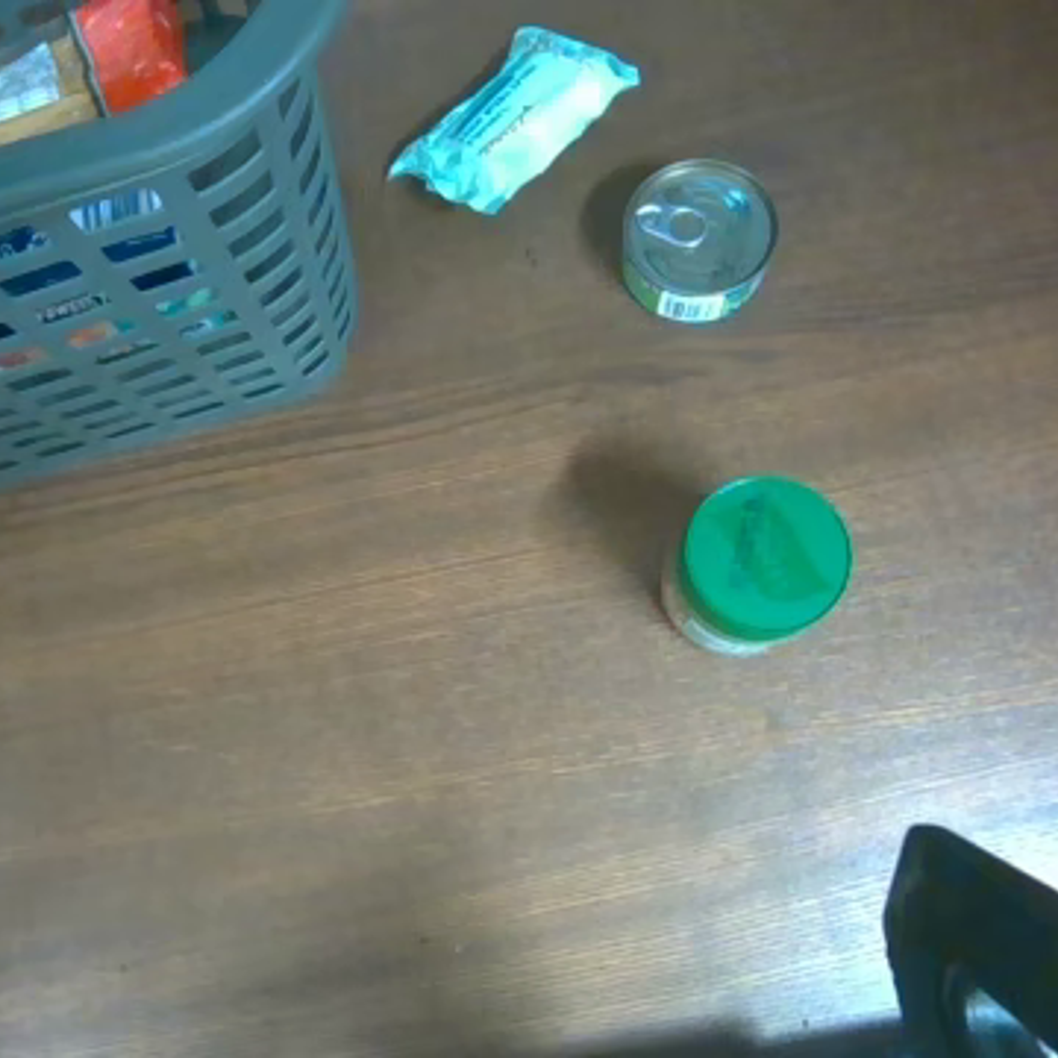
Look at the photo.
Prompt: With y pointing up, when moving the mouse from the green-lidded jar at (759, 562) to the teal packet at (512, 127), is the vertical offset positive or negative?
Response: Positive

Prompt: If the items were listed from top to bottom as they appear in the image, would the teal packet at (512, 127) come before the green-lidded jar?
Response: Yes

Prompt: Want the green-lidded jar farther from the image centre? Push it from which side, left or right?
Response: Left

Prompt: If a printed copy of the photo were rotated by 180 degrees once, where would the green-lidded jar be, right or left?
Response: Left

